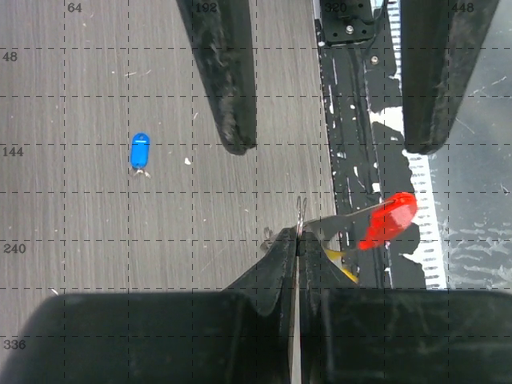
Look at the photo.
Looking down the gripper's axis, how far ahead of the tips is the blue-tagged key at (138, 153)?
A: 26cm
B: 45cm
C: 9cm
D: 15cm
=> A: 26cm
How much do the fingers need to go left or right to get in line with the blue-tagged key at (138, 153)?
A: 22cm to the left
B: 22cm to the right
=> A: 22cm to the left
